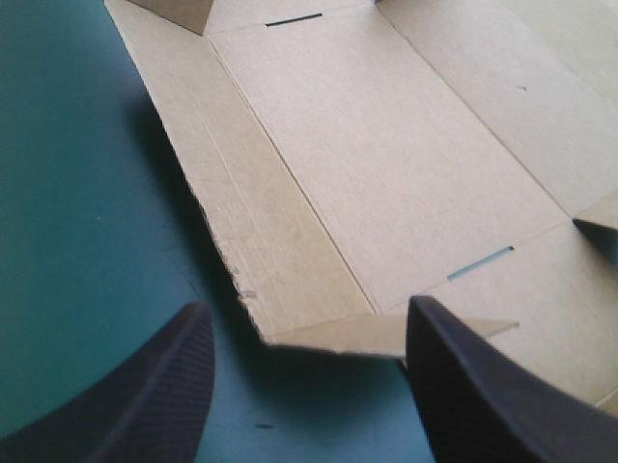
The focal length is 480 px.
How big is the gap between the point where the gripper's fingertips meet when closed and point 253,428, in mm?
161

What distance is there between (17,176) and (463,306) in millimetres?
300

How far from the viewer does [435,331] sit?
0.315 feet

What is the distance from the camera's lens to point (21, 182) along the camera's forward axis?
0.31 m

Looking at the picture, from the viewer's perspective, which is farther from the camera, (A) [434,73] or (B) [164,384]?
(A) [434,73]

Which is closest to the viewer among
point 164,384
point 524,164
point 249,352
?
point 164,384

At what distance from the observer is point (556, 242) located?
13.74 inches

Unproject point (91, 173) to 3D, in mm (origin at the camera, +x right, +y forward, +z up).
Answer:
(-143, 322, 23)

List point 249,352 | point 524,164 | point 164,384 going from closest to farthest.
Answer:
point 164,384
point 249,352
point 524,164

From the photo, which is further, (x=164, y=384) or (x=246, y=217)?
(x=246, y=217)

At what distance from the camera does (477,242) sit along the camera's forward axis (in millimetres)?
339

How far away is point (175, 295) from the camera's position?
0.28 metres

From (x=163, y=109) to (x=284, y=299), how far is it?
0.14 m

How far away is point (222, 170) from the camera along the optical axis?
0.966 feet

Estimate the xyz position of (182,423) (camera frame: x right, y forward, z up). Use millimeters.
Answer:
(-24, 94, -42)

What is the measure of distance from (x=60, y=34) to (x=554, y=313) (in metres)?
0.42

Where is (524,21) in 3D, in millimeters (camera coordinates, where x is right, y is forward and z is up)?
(227, 499, 193)

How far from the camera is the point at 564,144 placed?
0.41 metres

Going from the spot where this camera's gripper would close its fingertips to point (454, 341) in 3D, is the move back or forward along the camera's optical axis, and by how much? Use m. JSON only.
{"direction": "back", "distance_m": 0.029}

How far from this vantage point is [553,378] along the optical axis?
294mm

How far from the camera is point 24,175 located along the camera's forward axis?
314 mm

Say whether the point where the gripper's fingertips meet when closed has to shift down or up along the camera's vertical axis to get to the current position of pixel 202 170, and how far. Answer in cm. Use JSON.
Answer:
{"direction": "up", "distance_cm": 5.4}

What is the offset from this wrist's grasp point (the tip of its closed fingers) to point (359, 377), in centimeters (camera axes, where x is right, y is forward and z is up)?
(3.0, 15.6, -6.6)

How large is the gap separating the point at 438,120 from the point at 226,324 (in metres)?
0.24

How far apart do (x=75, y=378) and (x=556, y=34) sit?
522 mm
